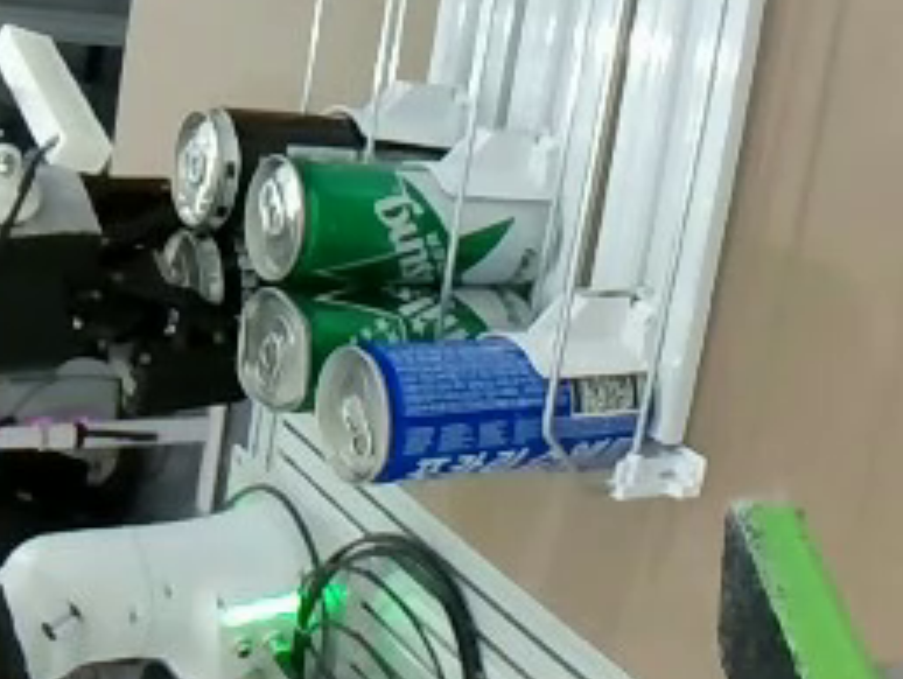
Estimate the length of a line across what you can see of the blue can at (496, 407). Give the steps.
Actual size ≈ 13.0 cm
Edges: (316, 413), (638, 403)
Size in pixels = √((638 - 316)² + (413 - 403)²) = 322 px
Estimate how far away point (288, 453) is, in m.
1.11
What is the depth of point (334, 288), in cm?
52.8
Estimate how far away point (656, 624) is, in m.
0.53
